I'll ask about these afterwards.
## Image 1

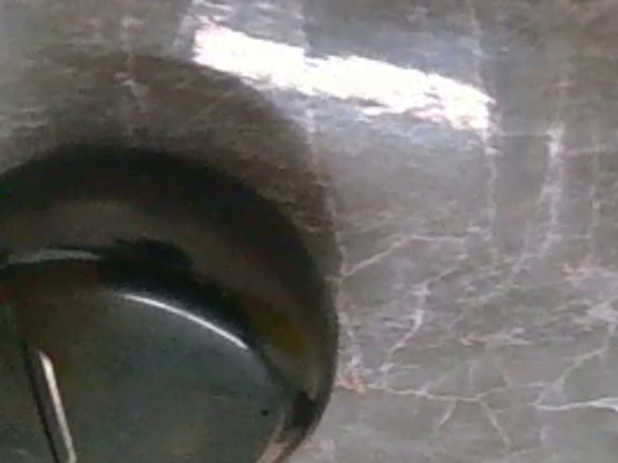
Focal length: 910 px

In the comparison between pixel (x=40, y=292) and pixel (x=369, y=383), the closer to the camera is pixel (x=40, y=292).
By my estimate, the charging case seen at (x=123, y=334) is 3.7 inches from the camera.
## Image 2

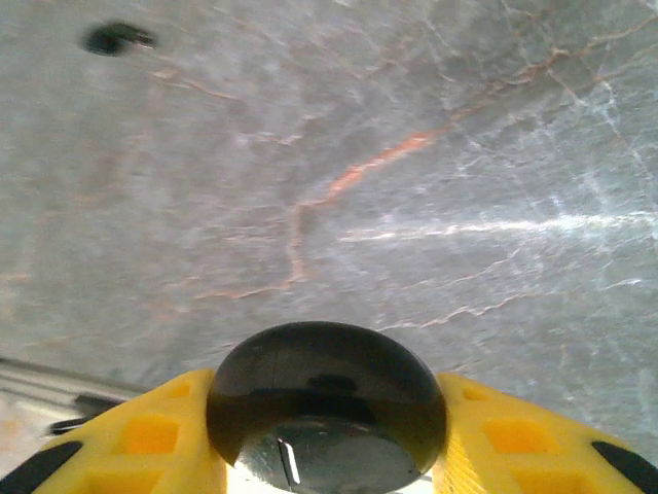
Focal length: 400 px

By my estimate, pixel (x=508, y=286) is 6.9 inches from the camera.
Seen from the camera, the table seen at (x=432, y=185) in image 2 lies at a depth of 6.6 inches.
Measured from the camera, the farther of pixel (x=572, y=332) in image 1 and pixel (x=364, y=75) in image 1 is pixel (x=572, y=332) in image 1.
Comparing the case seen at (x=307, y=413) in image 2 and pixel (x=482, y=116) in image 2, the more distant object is pixel (x=482, y=116) in image 2.
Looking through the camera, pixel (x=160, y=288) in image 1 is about 3.6 inches away.
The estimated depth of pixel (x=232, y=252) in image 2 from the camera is 9.3 inches.
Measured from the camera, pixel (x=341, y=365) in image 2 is 2.7 inches away.
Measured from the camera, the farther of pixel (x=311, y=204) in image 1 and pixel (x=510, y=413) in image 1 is pixel (x=510, y=413) in image 1.
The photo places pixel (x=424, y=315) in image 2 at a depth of 8.0 inches.
